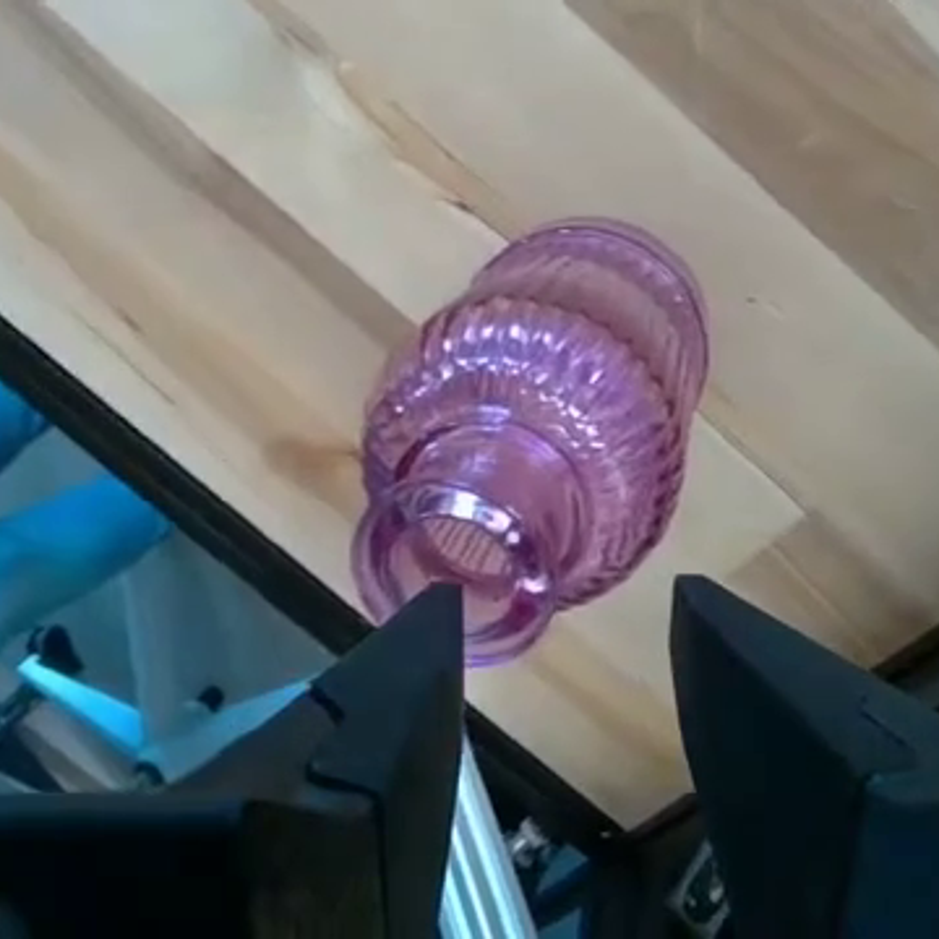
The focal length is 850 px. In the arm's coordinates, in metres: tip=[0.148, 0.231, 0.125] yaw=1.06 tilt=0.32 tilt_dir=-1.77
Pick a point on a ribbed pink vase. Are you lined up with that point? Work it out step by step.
Ribbed pink vase: at (533, 402)
Going straight down, the gripper lands at: (615, 500)
Gap right in the image ≈ -0.015 m
Gap up in the image ≈ 0.014 m
Image right, in the arm's axes = (cos(yaw), sin(yaw)) = (cos(1.06), sin(1.06)) = (0.489, 0.872)
Image up, in the arm's axes = (-sin(yaw), cos(yaw)) = (-0.872, 0.489)
Move = gap right * image right + gap up * image up = -0.015 * (0.489, 0.872) + 0.014 * (-0.872, 0.489) = (-0.020, -0.006) m
New position = tip + move = (0.148, 0.231) + (-0.020, -0.006) = (0.128, 0.225) m
Distance to move = sqrt((-0.020)^2 + (-0.006)^2) = 0.021 m
Lined up (within 0.02 m)? 0.021 >= 0.02, so no
